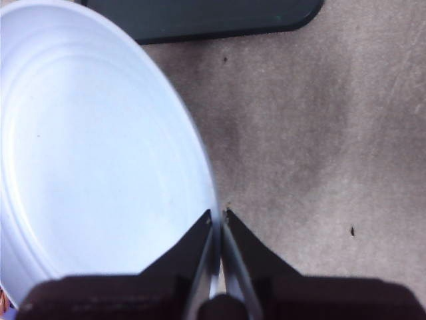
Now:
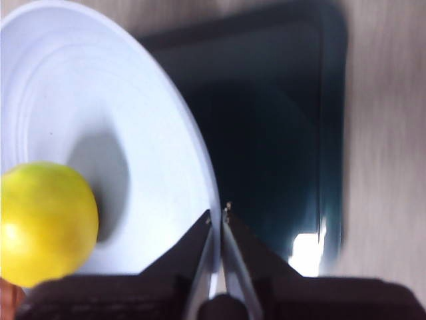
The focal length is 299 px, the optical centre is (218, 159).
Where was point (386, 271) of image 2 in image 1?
[353, 17]
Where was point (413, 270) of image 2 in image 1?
[373, 10]
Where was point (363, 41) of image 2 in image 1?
out of view
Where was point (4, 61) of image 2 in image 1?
out of view
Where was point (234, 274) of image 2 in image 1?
on the gripper
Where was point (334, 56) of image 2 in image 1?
out of view
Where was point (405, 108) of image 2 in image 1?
out of view
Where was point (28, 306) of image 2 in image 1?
on the gripper
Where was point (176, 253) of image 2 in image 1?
on the gripper
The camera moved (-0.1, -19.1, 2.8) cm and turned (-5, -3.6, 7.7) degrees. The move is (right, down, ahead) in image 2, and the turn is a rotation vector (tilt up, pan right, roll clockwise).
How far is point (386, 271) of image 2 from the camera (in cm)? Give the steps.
In image 1: (353, 17)
Lens distortion: small
Without the rotation = (353, 17) rotated by (5, 3.6, -7.7) degrees = (360, -41)
Disparity in y = -41 − 271 = -312 px
Pixels from centre = -41 − 159 = -200 px
Depth = (focal length × move down − pixels from centre × move ahead) / disparity = (299 × (-19.1) − (-200) × 2.8) / (-312) = (-5710.9 − (-560)) / (-312) = -5150.9 / (-312) = 16.5 cm
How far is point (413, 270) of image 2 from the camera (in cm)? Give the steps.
In image 1: (373, 10)
Lens distortion: small
Without the rotation = (373, 10) rotated by (5, 3.6, -7.7) degrees = (381, -53)
Disparity in y = -53 − 270 = -323 px
Pixels from centre = -53 − 159 = -212 px
Depth = (focal length × move down − pixels from centre × move ahead) / disparity = (299 × (-19.1) − (-212) × 2.8) / (-323) = (-5710.9 − (-593.6)) / (-323) = -5117.3 / (-323) = 15.8 cm
